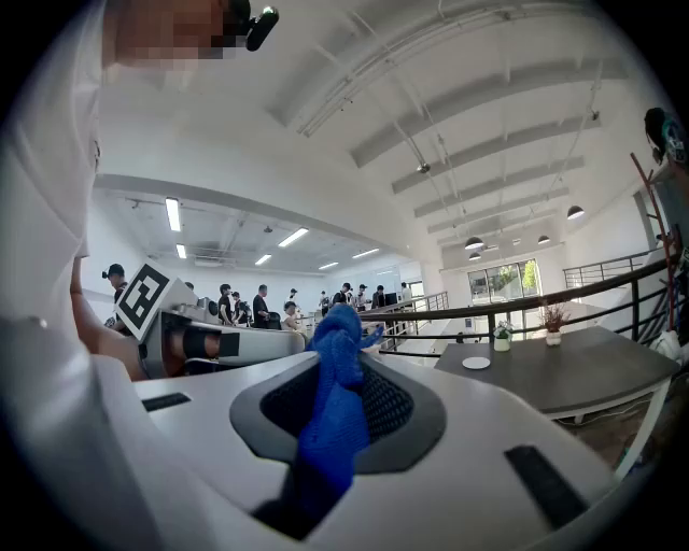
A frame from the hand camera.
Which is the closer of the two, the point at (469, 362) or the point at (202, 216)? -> point at (469, 362)
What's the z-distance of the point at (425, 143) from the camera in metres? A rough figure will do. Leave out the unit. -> 2.5
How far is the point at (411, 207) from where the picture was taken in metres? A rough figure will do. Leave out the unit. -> 4.8
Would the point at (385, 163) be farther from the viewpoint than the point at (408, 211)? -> No.
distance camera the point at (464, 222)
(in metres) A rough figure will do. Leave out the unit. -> 5.0
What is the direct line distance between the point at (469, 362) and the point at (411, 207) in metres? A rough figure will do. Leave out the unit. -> 5.1
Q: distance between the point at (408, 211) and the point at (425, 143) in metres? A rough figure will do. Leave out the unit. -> 2.3
